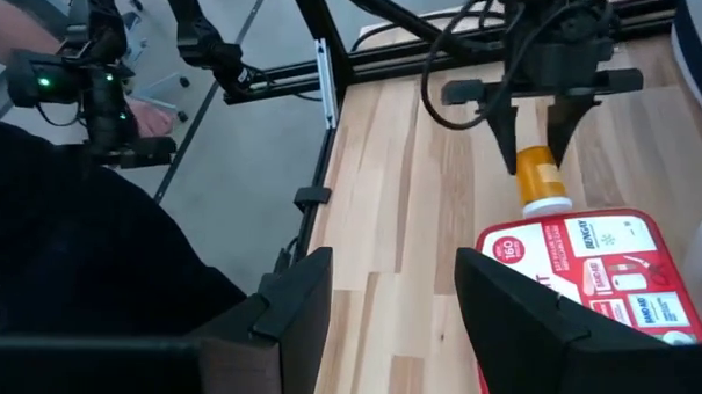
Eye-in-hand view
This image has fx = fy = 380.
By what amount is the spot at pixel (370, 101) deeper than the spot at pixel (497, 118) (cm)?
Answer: ~31.4 cm
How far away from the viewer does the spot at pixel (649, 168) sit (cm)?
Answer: ~44.4 cm
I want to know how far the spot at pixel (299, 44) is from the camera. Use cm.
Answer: ~272.7 cm
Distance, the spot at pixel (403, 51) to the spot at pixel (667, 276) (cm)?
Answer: ~54.9 cm
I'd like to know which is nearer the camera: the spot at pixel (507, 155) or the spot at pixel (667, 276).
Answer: the spot at pixel (667, 276)
